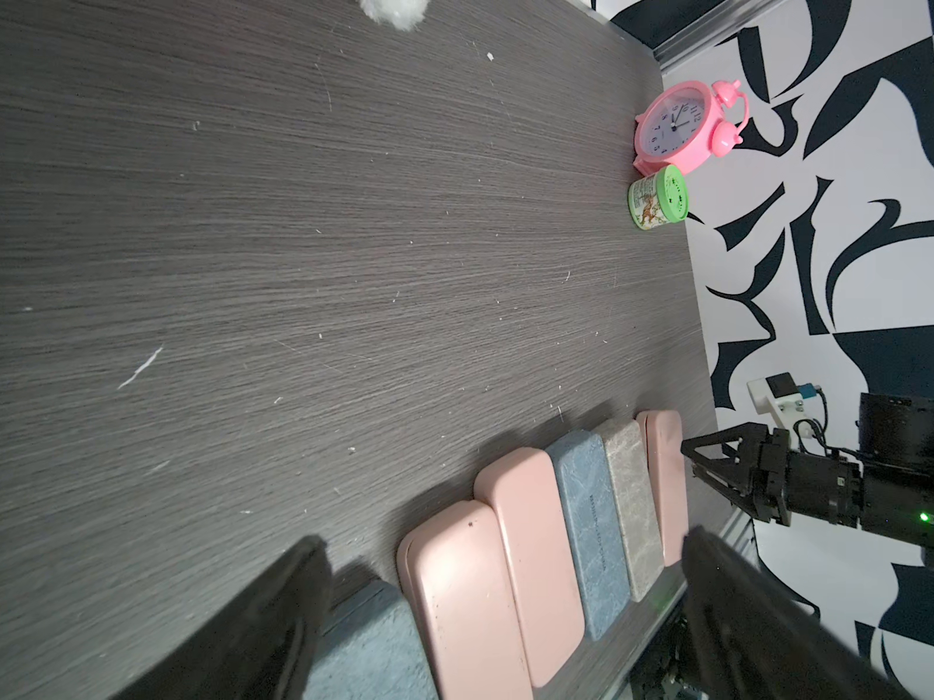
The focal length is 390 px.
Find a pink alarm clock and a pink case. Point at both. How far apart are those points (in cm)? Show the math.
Pink alarm clock: pixel (683, 129), depth ≈ 50.2 cm
Pink case: pixel (516, 485), depth ≈ 30.3 cm
Offset in the image plane ≈ 42.0 cm
Depth offset = 50.2 − 30.3 = 19.9 cm
Total distance = √(offset in the image plane² + depth offset²) = √(42.0² + 19.9²) = 46.5 cm
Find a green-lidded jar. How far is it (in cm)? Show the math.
Location: (656, 195)
Edges: (628, 205), (686, 189)
Size in the image = √((686 − 628)² + (205 − 189)²) = 60 px
Real size ≈ 7.7 cm
Depth = focal length × real size ÷ size in the image = 390 × 7.7 ÷ 60 = 50.0 cm
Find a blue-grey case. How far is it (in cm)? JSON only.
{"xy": [578, 458], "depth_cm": 35.3}
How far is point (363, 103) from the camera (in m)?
0.282
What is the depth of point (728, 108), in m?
0.499
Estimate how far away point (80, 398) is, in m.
0.175
